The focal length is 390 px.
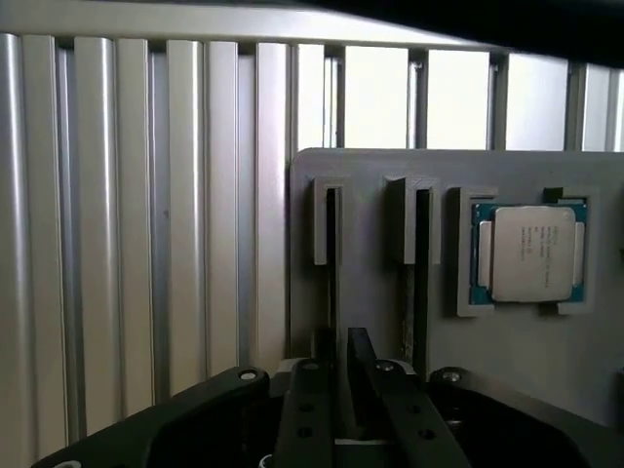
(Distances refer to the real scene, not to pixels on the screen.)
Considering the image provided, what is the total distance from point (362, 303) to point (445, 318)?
40 mm

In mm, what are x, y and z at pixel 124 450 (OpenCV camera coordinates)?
(-36, 41, 73)

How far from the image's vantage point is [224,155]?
0.589 ft

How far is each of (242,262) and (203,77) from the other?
0.089 m

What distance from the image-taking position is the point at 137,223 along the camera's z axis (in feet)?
0.587

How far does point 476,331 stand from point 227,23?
18.6 centimetres

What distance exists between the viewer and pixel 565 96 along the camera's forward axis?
0.617ft

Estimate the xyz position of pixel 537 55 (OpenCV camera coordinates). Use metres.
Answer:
(0.111, -0.090, 0.186)

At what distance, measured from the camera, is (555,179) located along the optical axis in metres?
0.181

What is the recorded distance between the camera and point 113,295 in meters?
0.180

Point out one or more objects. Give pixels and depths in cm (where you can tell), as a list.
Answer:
- grey holder (375,293): 17.9 cm
- processor chip (528,253): 16.7 cm
- ram (331,264)

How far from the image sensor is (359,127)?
0.596 ft

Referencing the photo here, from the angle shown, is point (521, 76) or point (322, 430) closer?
point (322, 430)

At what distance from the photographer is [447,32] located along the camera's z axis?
0.598 ft

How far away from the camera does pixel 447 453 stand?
0.070 meters

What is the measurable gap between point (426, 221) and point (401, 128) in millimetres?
55

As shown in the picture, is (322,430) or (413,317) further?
(413,317)
